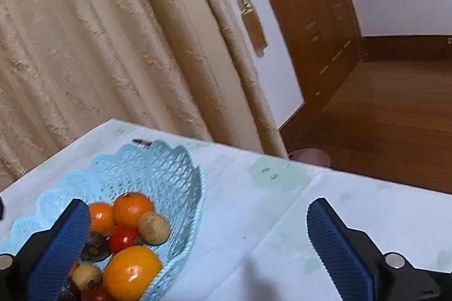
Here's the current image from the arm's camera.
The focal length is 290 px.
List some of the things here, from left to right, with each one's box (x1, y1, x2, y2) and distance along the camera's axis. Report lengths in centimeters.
brown round fruit: [69, 264, 102, 291], 18.1 cm
dark purple fruit: [81, 233, 111, 263], 20.9 cm
orange fruit: [88, 202, 115, 236], 24.1 cm
red tomato: [108, 225, 139, 254], 20.9 cm
orange fruit: [113, 192, 154, 227], 23.0 cm
brown round fruit: [138, 212, 171, 245], 20.8 cm
pink slipper: [290, 148, 331, 168], 130.6 cm

